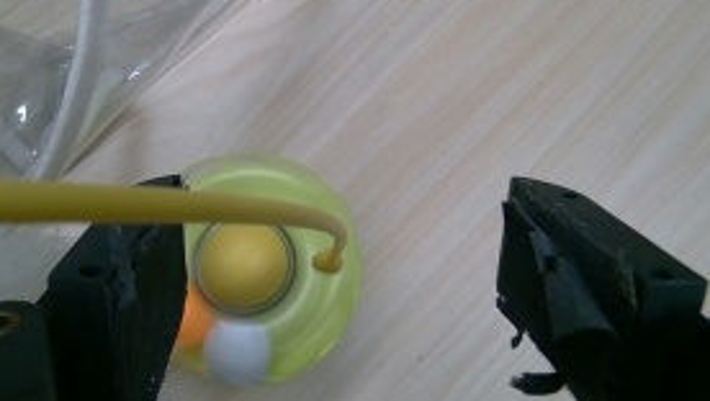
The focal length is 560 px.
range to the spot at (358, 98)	28.9cm
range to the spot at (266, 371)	20.2cm
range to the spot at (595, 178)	29.7cm
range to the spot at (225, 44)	28.6cm
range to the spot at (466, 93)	30.0cm
